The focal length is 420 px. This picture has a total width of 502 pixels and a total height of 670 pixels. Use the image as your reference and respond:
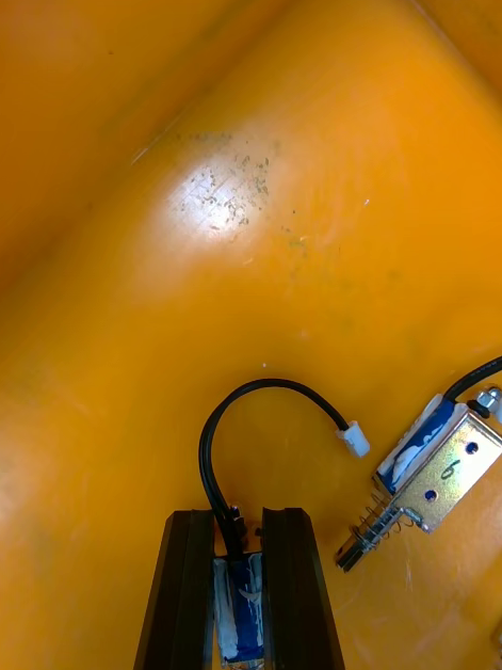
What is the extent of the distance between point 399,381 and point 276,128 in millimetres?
73

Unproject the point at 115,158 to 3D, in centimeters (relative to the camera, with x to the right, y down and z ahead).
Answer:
(-3.3, -4.3, 10.1)

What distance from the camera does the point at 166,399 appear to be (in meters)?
0.110

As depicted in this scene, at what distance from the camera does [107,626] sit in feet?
0.372

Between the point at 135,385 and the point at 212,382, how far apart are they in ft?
0.066

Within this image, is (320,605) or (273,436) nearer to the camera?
(320,605)

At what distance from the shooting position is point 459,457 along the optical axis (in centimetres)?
10.4

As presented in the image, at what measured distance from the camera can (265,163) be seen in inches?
4.19

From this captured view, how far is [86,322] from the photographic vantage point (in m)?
0.107

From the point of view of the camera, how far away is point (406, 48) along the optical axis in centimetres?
10.6

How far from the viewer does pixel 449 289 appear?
11.2cm

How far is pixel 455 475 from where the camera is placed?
0.342 feet

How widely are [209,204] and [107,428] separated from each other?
6.4cm

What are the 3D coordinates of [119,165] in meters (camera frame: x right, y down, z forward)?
(-0.033, -0.042, 0.103)

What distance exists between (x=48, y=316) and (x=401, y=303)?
92mm

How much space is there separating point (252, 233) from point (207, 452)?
2.27 inches

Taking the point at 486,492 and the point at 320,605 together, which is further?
the point at 486,492

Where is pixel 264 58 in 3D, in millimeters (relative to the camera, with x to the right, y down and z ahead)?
(4, -70, 104)

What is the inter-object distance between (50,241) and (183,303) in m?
0.037

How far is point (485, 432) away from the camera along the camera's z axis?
103 mm

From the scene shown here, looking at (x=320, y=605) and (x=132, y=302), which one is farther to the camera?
(x=132, y=302)
